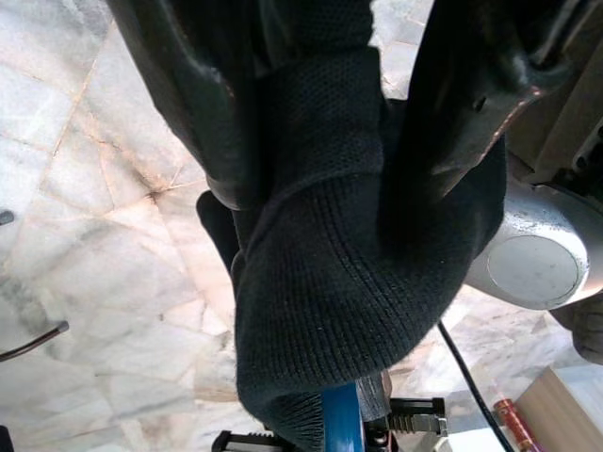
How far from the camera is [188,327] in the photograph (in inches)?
48.14

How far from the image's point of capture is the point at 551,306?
0.244 m

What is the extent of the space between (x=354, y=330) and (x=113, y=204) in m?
0.948

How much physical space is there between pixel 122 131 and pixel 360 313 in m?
0.853

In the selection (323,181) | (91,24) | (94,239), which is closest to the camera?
(323,181)

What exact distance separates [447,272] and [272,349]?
0.036 meters

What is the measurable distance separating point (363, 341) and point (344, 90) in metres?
0.047

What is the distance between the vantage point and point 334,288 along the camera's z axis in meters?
0.066

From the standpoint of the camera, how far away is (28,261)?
0.937 m

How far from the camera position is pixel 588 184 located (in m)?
0.253

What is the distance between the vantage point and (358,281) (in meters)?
0.065

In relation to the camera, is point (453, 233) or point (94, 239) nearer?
point (453, 233)

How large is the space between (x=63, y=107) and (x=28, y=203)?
0.259m

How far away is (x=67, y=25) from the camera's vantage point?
655 mm

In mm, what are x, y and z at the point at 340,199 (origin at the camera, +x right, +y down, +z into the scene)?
(7, -6, 64)

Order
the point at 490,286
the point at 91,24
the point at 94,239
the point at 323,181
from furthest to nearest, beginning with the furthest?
the point at 94,239
the point at 91,24
the point at 490,286
the point at 323,181

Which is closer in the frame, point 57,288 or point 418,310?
point 418,310

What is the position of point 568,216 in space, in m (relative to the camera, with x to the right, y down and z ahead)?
(0.161, -0.010, 0.225)

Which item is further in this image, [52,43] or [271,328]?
[52,43]

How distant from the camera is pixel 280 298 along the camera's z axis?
0.233 ft

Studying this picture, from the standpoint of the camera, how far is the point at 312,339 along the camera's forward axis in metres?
0.067

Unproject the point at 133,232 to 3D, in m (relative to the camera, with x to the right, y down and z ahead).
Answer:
(-0.428, -0.002, 0.949)
